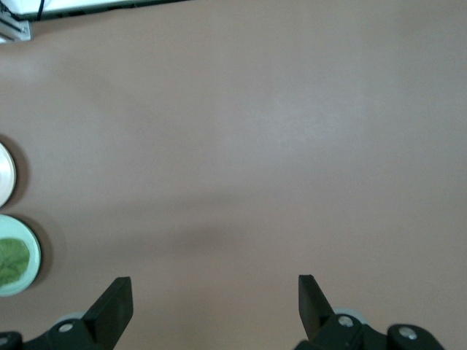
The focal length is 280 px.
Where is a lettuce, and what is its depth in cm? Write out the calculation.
Position in the image: (12, 262)
Opposite edges: (14, 238), (14, 281)
Apparent size = 281 - 238 = 43 px
Real size: about 10.4 cm
Depth = focal length * real size / apparent size = 280 * 10.4 / 43 = 67.7 cm
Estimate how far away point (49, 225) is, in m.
0.690
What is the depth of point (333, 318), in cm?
10.7
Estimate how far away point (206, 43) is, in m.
0.633
